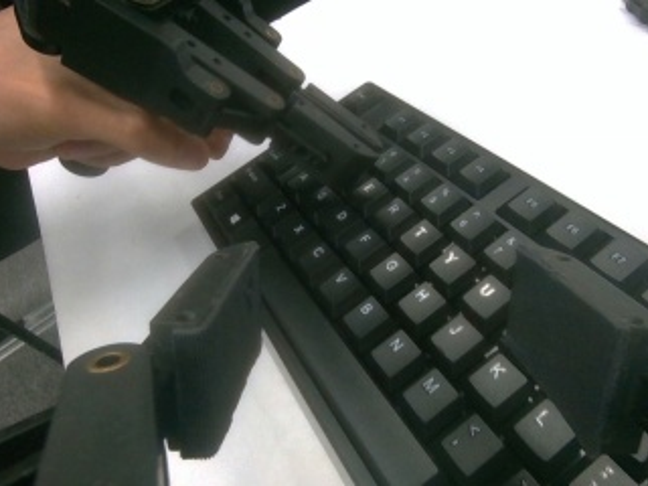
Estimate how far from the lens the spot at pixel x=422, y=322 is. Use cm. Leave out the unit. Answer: 16
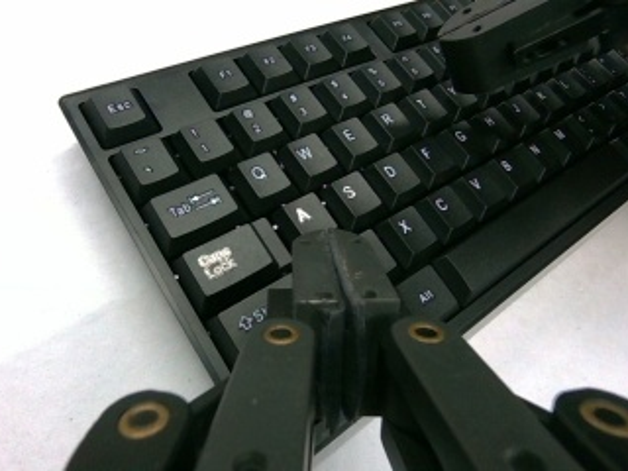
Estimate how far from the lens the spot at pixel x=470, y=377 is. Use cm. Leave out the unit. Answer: 6
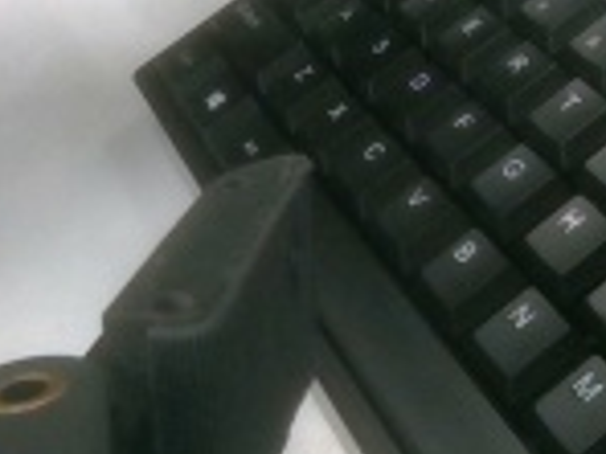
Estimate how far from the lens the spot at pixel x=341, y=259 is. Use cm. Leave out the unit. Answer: 19
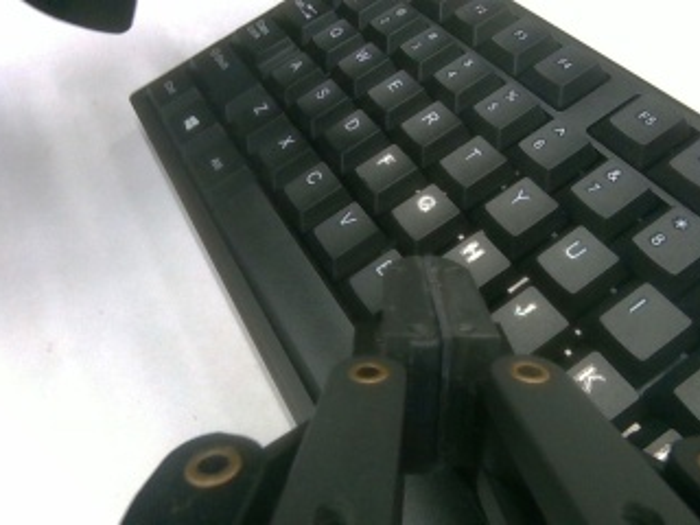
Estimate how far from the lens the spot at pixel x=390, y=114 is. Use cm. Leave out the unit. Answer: 14
